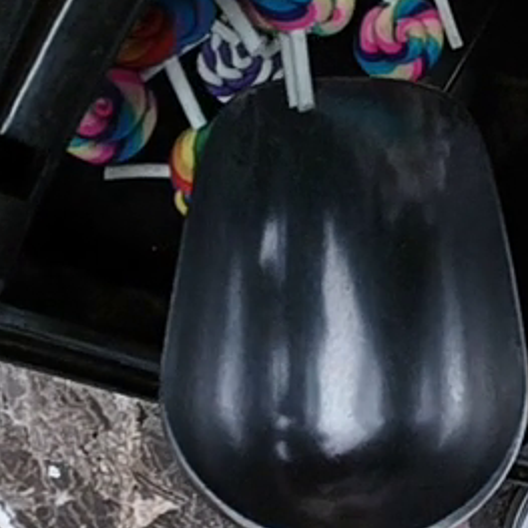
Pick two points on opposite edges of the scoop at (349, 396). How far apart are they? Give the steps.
Real size ~ 5.6 cm
Edges: (163, 396), (526, 396)
Size in the image = 526 - 163 = 363 px
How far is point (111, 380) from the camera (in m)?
0.131
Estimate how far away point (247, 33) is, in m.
0.140
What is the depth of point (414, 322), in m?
0.100
